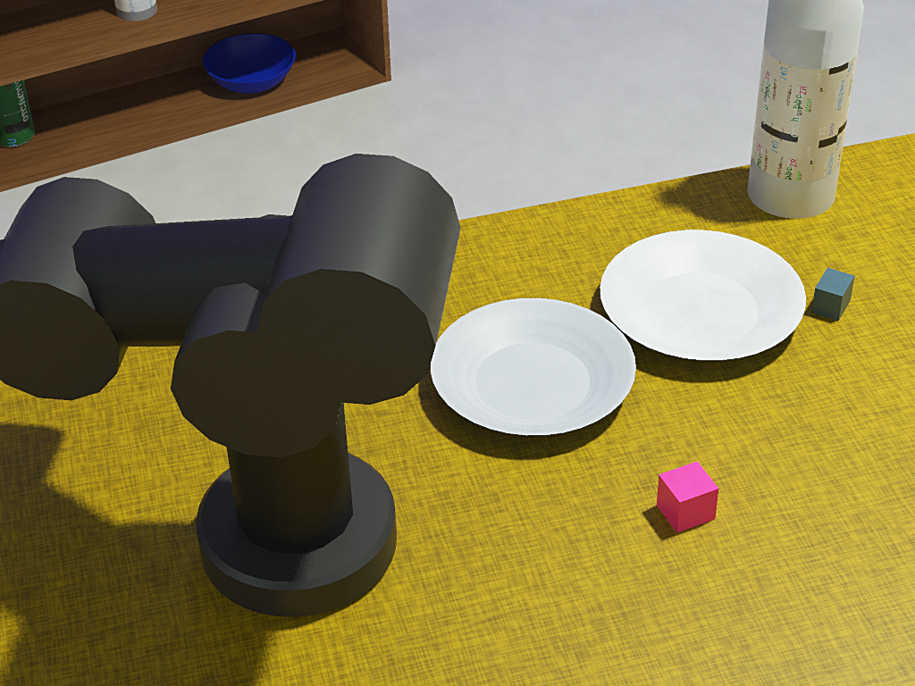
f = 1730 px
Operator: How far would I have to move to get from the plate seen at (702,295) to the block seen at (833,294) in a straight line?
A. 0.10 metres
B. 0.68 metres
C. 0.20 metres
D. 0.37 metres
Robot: A
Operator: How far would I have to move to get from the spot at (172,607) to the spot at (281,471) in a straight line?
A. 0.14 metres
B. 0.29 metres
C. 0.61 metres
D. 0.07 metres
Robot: A
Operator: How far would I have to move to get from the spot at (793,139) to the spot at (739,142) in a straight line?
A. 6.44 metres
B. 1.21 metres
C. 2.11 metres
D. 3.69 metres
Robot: B
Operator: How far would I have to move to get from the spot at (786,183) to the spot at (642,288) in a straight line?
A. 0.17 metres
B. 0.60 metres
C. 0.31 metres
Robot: A
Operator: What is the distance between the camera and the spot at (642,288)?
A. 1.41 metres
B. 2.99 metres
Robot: A
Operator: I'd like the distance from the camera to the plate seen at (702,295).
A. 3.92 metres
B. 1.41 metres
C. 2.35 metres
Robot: B
